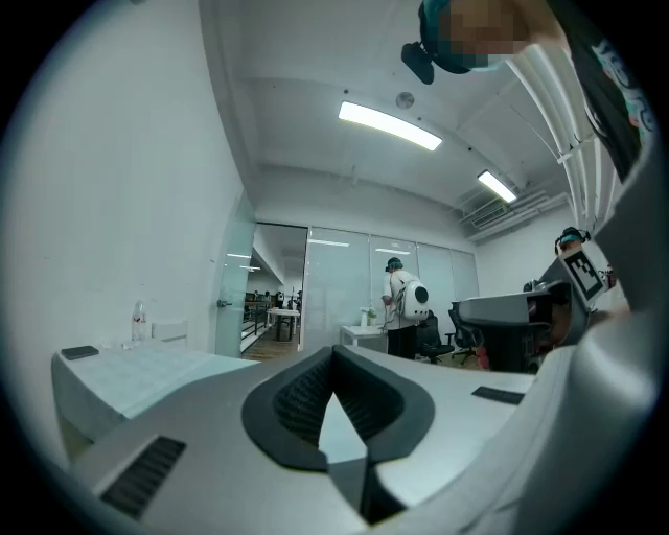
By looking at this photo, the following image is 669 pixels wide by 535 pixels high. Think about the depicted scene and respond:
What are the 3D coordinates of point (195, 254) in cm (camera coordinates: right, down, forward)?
(-111.0, -8.5, 103.7)

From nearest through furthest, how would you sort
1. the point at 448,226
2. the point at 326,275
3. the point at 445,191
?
the point at 326,275 → the point at 445,191 → the point at 448,226

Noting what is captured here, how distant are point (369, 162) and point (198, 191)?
2.507 meters

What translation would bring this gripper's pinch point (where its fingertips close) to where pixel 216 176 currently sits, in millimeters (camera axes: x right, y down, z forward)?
(-1071, -869, 1024)

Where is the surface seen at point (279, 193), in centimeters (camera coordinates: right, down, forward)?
(-95.1, -126.8, 258.2)

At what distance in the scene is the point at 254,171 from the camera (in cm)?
241.1

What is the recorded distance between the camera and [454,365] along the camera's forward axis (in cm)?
201.0

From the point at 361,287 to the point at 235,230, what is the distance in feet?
6.434

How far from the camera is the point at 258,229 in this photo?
2.709 m

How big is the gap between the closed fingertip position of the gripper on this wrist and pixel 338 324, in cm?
234.1

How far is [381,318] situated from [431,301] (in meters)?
1.190

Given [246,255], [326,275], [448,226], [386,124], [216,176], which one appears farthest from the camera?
[448,226]

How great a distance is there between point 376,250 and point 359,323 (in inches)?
50.96

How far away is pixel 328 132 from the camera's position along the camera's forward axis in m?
1.886

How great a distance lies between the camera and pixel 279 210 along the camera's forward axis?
8.256 ft

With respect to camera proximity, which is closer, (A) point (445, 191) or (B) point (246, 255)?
(B) point (246, 255)

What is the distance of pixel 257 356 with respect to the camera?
8.069 feet

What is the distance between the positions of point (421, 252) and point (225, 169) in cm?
344.0

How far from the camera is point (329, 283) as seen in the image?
241.4 centimetres

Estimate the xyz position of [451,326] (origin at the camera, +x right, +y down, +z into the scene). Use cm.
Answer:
(248.7, 130.4, 274.2)

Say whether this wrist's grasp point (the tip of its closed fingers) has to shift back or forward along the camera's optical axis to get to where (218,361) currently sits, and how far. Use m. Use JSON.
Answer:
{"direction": "forward", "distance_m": 0.472}

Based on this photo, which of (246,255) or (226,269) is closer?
(226,269)

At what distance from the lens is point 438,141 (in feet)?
4.348

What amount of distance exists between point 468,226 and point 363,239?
351.4cm

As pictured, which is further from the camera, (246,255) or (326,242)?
(326,242)

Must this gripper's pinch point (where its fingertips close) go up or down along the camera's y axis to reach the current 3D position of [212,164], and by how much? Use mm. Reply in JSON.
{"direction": "up", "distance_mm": 921}

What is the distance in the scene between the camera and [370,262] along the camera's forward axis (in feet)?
8.697
